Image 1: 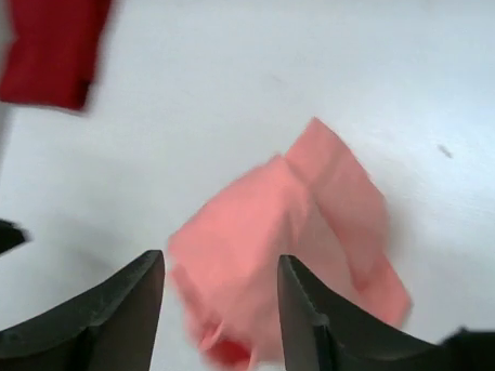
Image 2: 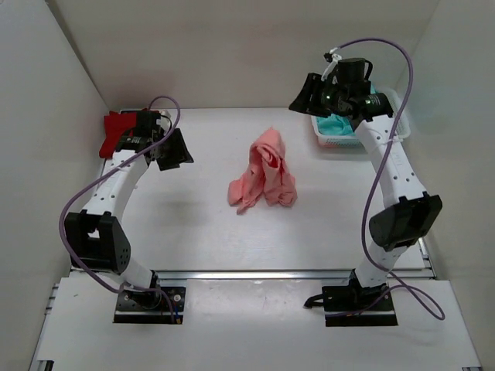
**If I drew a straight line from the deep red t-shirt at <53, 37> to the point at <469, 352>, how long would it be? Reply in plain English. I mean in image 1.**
The real-world distance between the deep red t-shirt at <53, 37> and the point at <469, 352> is approximately 76.0 cm.

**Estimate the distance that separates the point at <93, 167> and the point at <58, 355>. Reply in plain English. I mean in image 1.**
The direct distance between the point at <93, 167> and the point at <58, 355> works out to 61.8 cm.

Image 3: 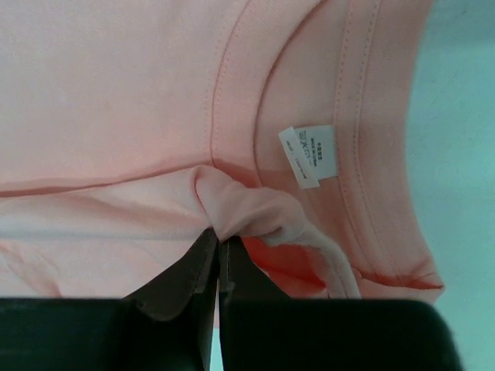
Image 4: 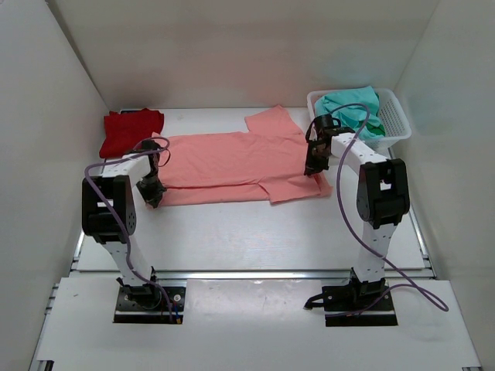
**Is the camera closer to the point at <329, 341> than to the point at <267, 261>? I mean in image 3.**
yes

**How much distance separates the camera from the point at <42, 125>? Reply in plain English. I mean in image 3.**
The point at <42, 125> sits 17.5 cm from the camera.

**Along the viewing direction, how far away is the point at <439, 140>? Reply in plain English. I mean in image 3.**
Along the camera's viewing axis, the point at <439, 140> is 14.4 cm out.

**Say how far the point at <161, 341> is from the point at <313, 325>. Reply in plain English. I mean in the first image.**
Straight-line distance, the point at <161, 341> to the point at <313, 325>: 50.3 cm.

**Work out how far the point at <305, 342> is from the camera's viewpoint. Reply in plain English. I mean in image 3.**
Along the camera's viewing axis, the point at <305, 342> is 3.1 cm out.

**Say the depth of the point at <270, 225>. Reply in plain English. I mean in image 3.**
The camera is separated from the point at <270, 225> by 13.6 cm.

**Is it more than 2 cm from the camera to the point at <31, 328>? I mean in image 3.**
yes

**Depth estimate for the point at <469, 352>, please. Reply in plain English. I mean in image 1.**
Along the camera's viewing axis, the point at <469, 352> is 3.4 cm out.

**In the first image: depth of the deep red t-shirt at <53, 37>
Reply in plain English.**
Along the camera's viewing axis, the deep red t-shirt at <53, 37> is 67.6 cm out.

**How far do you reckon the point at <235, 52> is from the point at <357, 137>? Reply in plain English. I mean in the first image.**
The segment joining the point at <235, 52> and the point at <357, 137> has a length of 19.9 cm.

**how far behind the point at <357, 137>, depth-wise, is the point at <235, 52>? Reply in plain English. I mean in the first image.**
Seen from the camera, the point at <235, 52> lies further off than the point at <357, 137> by about 9.0 cm.

